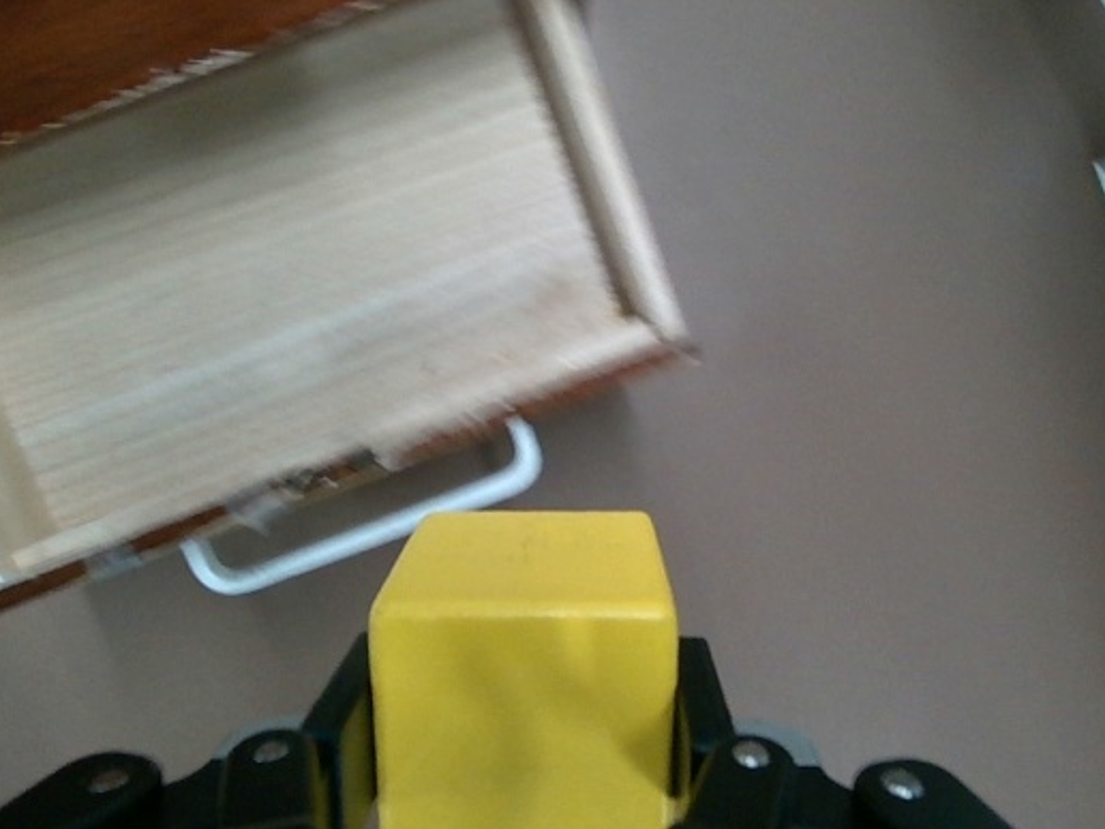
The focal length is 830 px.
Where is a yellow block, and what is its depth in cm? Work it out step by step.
Position in the image: (523, 632)
Endpoints: (373, 695), (673, 695)
Size in pixels = 673 - 373 = 300 px
Physical size: about 5.0 cm
Depth = focal length * physical size / size in pixels = 830 * 5.0 / 300 = 13.8 cm
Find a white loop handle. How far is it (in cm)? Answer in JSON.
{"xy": [497, 493], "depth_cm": 50.4}
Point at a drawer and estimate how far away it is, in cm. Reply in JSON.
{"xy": [360, 247], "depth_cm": 40.0}
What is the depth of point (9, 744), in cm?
50.5
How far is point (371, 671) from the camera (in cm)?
14.6
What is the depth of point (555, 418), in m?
0.523
